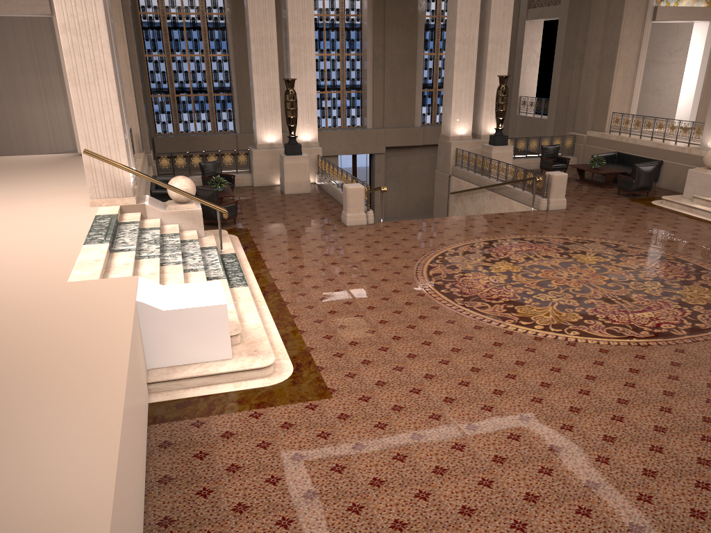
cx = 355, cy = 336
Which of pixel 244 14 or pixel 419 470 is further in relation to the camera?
pixel 244 14

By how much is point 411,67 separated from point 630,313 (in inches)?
725

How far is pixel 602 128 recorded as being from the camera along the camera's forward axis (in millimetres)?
19070

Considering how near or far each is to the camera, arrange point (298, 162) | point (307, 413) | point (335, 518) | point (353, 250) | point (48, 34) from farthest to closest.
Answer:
point (48, 34) > point (298, 162) > point (353, 250) > point (307, 413) > point (335, 518)

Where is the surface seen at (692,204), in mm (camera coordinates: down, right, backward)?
(-3029, 7713, -13997)

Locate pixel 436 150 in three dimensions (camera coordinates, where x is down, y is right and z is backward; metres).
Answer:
(-7.82, 3.40, -25.73)

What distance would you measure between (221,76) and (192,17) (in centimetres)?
211

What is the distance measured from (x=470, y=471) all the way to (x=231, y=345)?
334 cm

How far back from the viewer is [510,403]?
20.6 feet

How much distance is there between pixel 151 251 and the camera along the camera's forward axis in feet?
29.1

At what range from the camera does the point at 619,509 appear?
4803 millimetres

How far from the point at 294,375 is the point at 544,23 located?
79.6 ft

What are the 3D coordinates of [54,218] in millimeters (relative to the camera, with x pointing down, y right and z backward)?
(-1873, -4758, -9669)

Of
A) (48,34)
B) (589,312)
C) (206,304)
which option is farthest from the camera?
(48,34)

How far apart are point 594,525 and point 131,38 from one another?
50.9 ft

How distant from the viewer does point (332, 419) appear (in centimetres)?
603

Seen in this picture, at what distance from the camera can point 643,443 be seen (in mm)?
5630

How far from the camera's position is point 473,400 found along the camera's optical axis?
20.9ft

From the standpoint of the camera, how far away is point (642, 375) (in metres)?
6.82

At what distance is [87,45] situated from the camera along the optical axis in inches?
373

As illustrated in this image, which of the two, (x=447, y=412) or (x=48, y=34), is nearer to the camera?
(x=447, y=412)

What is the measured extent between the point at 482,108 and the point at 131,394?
16256 millimetres
